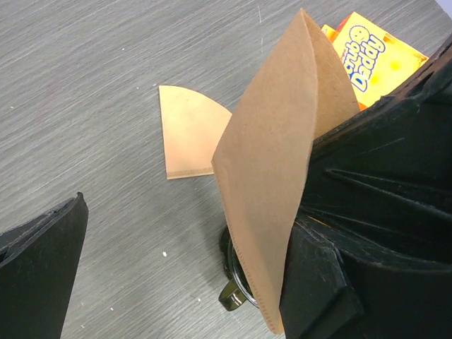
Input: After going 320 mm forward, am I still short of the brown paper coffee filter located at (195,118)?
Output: no
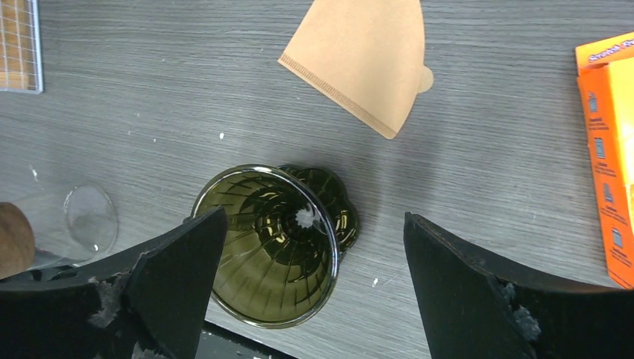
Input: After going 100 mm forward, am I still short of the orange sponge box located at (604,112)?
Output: no
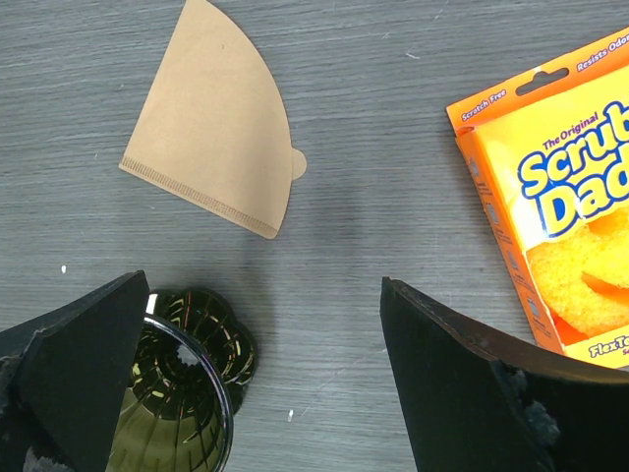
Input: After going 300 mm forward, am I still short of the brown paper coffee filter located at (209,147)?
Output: no
